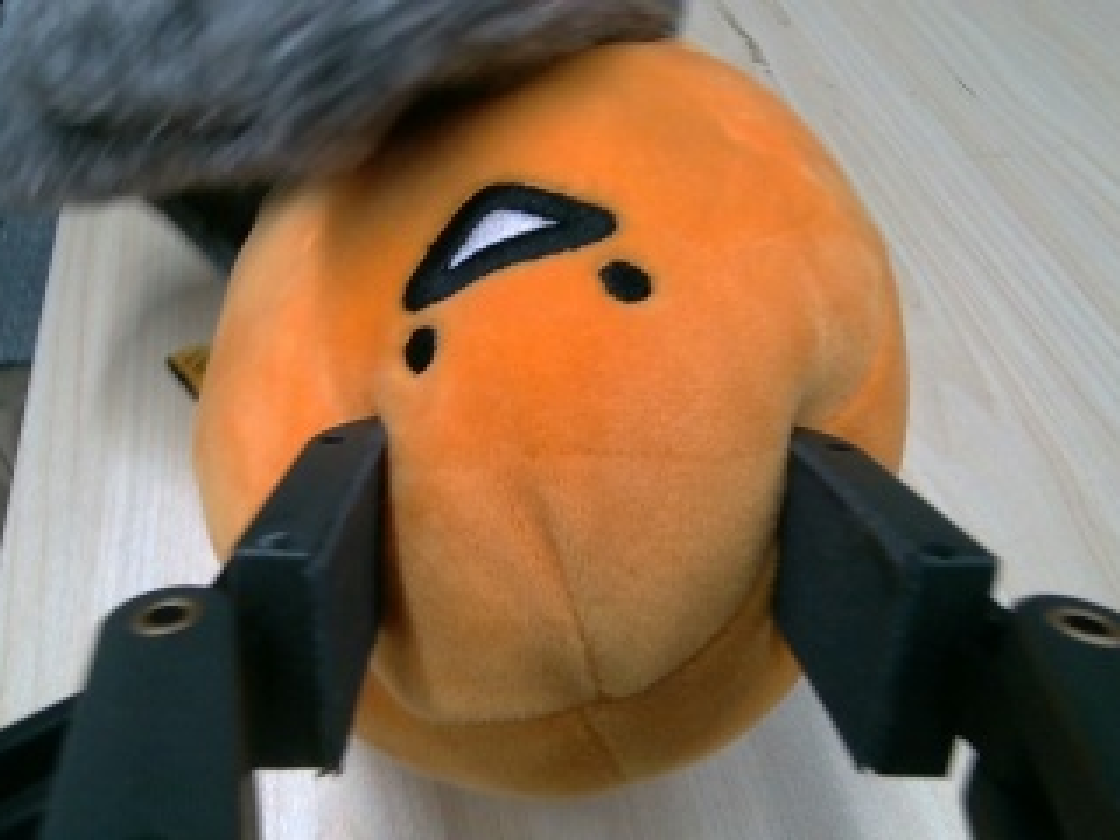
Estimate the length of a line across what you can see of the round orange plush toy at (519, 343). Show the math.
Real span ≈ 9.3 cm
Edge pixels: (398, 132), (742, 730)
Span in the image = √((742 - 398)² + (730 - 132)²) = 690 px
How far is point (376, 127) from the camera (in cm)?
10.3
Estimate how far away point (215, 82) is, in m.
0.118
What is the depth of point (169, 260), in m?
0.225
